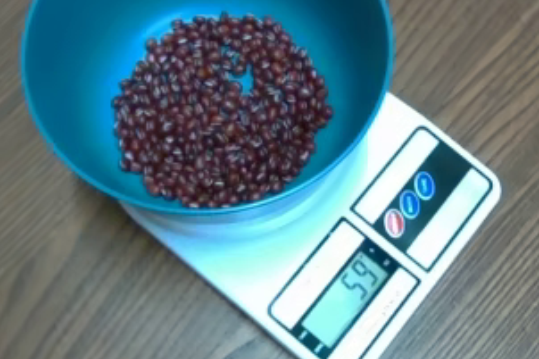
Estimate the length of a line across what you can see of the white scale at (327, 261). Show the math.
Real size: about 15.0 cm
Opposite edges: (235, 302), (403, 103)
Size in pixels = sqrt((403 - 235)^2 + (302 - 103)^2) = 260 px
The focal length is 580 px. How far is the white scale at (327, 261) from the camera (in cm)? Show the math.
Depth = focal length * real size / size in pixels = 580 * 15.0 / 260 = 33.5 cm
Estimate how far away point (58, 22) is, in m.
0.28
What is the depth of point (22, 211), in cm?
34.4
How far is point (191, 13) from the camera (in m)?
0.33
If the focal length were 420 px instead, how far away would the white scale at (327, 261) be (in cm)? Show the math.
Depth = focal length * real size / size in pixels = 420 * 15.0 / 260 = 24.2 cm
